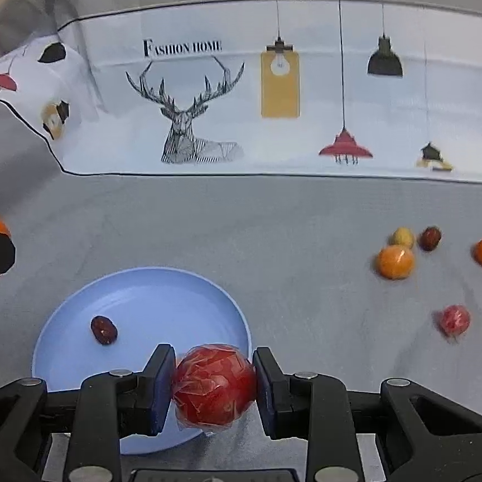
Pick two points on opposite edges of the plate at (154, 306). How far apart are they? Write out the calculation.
Actual span ≈ 19.3 cm
Edge pixels: (37, 341), (236, 303)
Span in pixels = √((236 − 37)² + (341 − 303)²) = 203 px
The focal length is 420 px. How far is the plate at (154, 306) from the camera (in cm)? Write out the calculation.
Depth = focal length × actual span / span in pixels = 420 × 19.3 / 203 = 39.9 cm
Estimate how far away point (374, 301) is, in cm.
39.6
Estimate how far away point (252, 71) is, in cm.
61.2
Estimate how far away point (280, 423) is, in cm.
9.6
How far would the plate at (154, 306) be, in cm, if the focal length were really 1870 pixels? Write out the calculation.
Depth = focal length × actual span / span in pixels = 1870 × 19.3 / 203 = 177.8 cm
